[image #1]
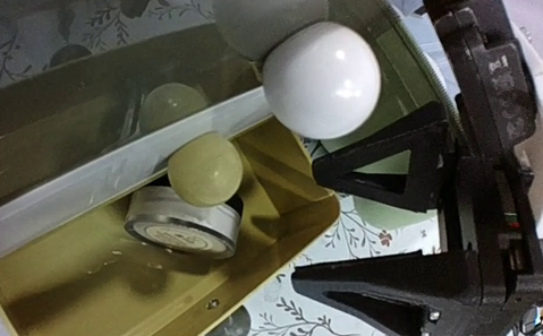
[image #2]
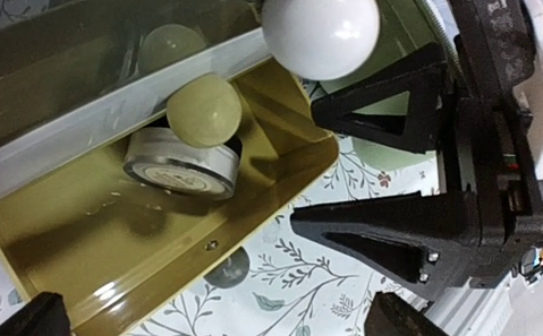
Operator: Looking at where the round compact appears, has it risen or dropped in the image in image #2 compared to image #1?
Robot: risen
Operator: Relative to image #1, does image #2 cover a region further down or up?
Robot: down
